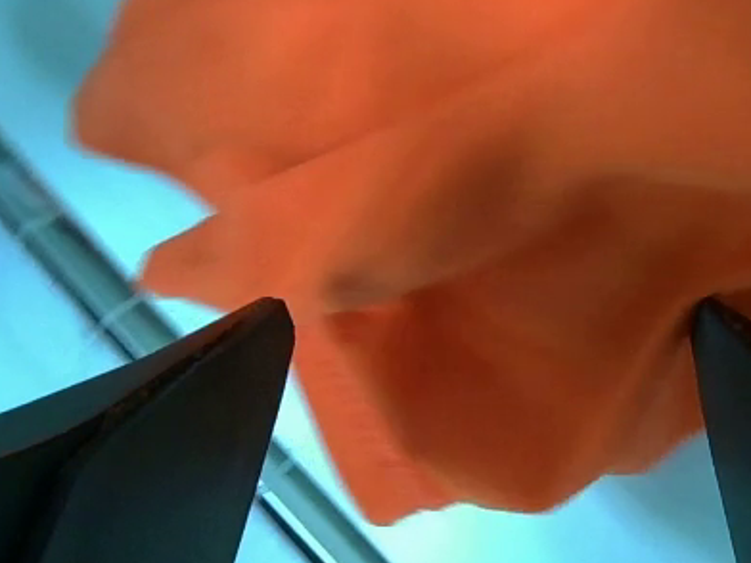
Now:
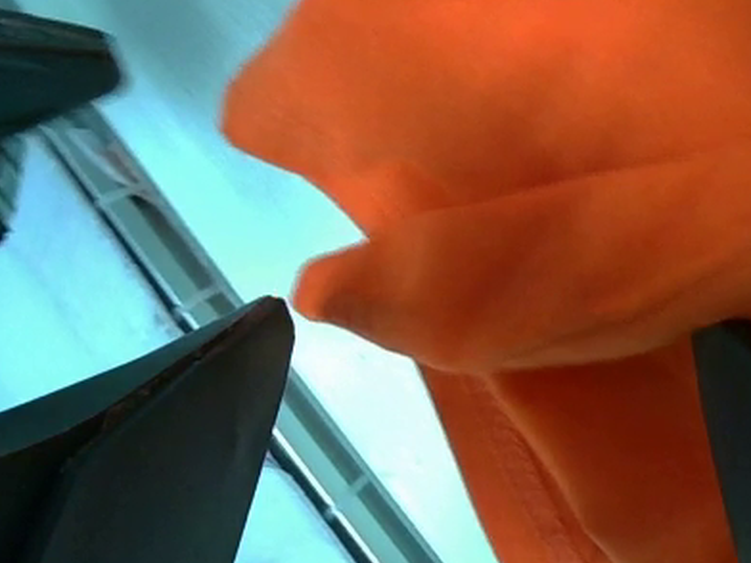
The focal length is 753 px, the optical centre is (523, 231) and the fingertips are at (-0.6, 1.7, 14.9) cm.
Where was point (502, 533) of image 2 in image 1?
[350, 471]
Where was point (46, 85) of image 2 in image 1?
out of view
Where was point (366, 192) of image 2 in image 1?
[203, 175]
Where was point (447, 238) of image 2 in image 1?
[264, 205]
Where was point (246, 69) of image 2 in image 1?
[88, 78]
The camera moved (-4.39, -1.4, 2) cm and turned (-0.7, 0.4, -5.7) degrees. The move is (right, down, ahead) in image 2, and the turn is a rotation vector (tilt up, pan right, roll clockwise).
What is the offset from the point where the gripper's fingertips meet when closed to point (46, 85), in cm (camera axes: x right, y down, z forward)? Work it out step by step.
In image 1: out of view, so can't triangulate
Depth by eye ~ 13.0 cm
Right of the camera = (x - centre x) * depth / focal length = (46 - 523) * 13.0 / 753 = -8.2 cm
Down from the camera = (y - centre y) * depth / focal length = (85 - 231) * 13.0 / 753 = -2.5 cm
Offset = (right, down, depth) - fingertips = (-8.2, -2.5, 13.0) - (-0.6, 1.7, 14.9) = (-7.6, -4.2, -1.9) cm
Between the fingers? no
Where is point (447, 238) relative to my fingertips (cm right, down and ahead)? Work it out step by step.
In image 1: (264, 205)
Lens distortion: small
Without the rotation = (264, 205) rotated by (0.7, -0.4, 5.7) degrees = (262, 170)
Disparity in x = 262 - 447 = -185 px
Pixels from centre = 262 - 523 = -261 px
Depth = (focal length * move right - pixels from centre * move ahead) / disparity = (753 * (-4.39) - (-261) * 2) / (-185) = (-3305.67 - (-522)) / (-185) = -2783.67 / (-185) = 15.0 cm
Right of the camera = (x - centre x) * depth / focal length = (447 - 523) * 15.0 / 753 = -1.5 cm
Down from the camera = (y - centre y) * depth / focal length = (238 - 231) * 15.0 / 753 = 0.1 cm
Offset = (right, down, depth) - fingertips = (-1.5, 0.1, 15.0) - (-0.6, 1.7, 14.9) = (-0.9, -1.6, 0.1) cm
Between the fingers? maybe
